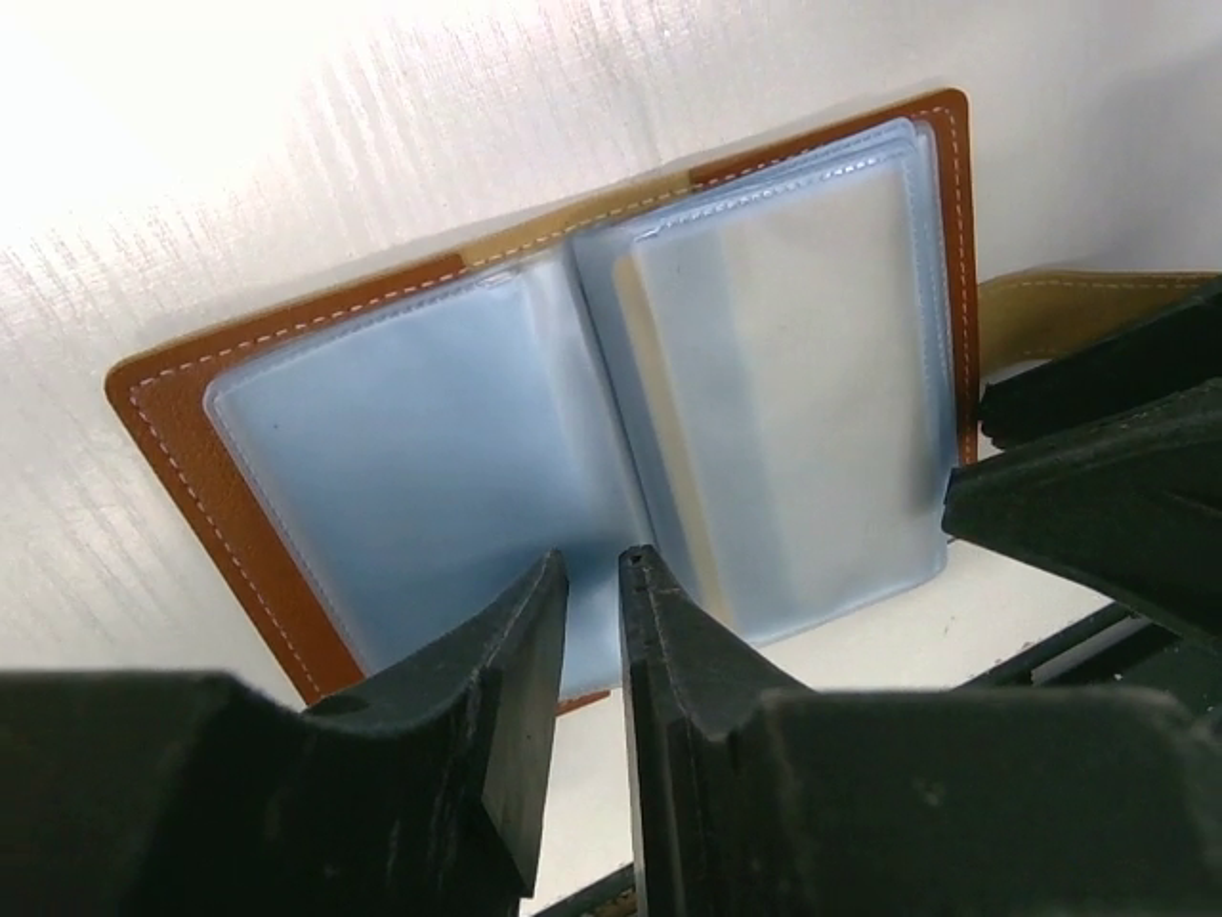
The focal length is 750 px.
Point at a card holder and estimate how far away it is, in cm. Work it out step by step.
Position in the image: (634, 367)
Opposite edges: (218, 567), (972, 324)
Size in pixels = sqrt((972 - 218)^2 + (567 - 324)^2) = 792 px
True size: about 15.9 cm
Distance from the camera = focal length * true size / size in pixels = 750 * 15.9 / 792 = 15.1 cm
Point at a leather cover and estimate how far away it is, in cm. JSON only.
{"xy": [155, 390], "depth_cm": 12.1}
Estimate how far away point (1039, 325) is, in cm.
16.7
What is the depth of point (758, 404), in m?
0.147
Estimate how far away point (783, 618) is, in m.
0.165
